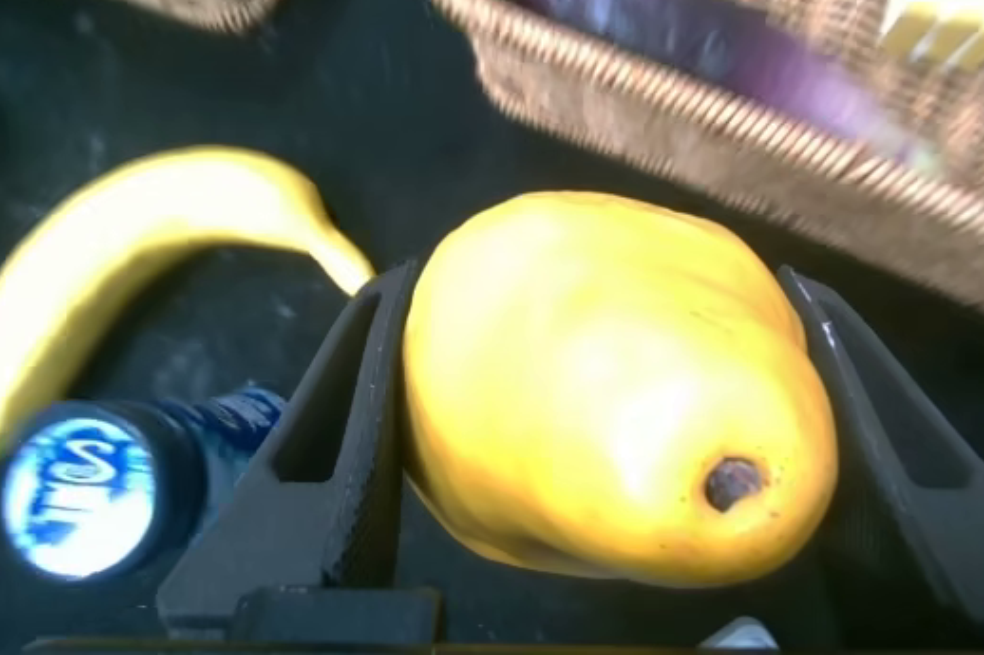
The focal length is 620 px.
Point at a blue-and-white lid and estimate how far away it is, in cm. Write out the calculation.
Position in the image: (82, 473)
Edges: (79, 418), (79, 578)
Apparent size = 578 - 418 = 160 px
True size ~ 4.1 cm
Distance from the camera = focal length * true size / apparent size = 620 * 4.1 / 160 = 15.9 cm
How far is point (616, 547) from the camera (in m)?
0.075
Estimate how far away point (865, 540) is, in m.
0.085
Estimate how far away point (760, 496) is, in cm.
7.3
